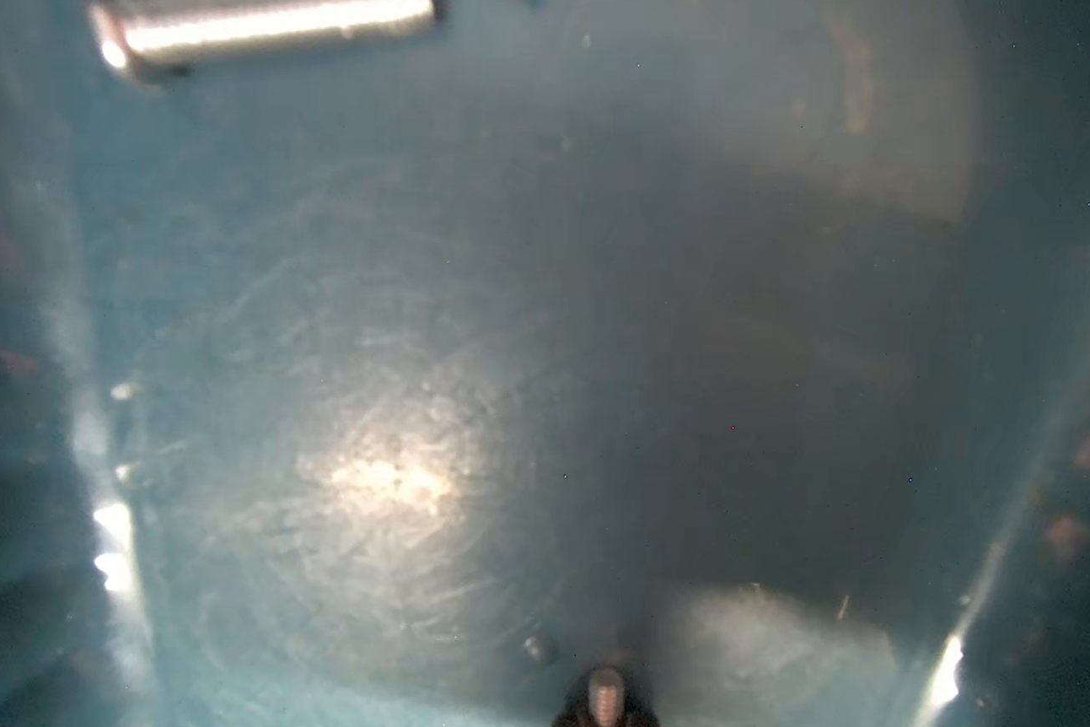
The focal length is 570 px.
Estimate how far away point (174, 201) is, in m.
0.066
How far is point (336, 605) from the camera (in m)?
0.090
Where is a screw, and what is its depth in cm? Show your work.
Position in the image: (169, 27)
Endpoints: (91, 27), (432, 24)
Size in the image = sqrt((432 - 91)^2 + (27 - 24)^2) = 341 px
True size: about 3.5 cm
Depth = focal length * true size / size in the image = 570 * 3.5 / 341 = 5.9 cm
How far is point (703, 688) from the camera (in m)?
0.095
